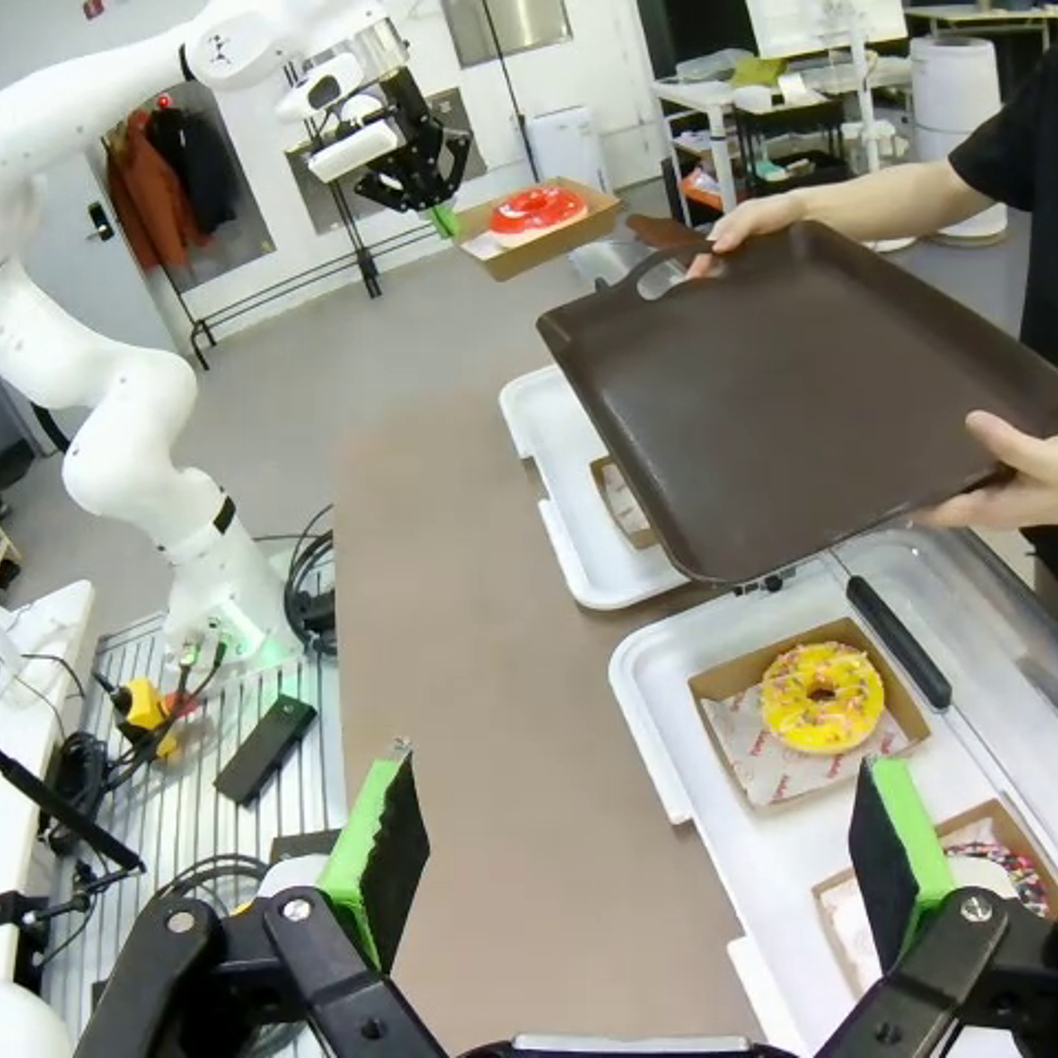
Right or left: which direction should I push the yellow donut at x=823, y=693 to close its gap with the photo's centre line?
left
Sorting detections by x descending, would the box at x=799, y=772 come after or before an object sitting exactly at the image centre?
before
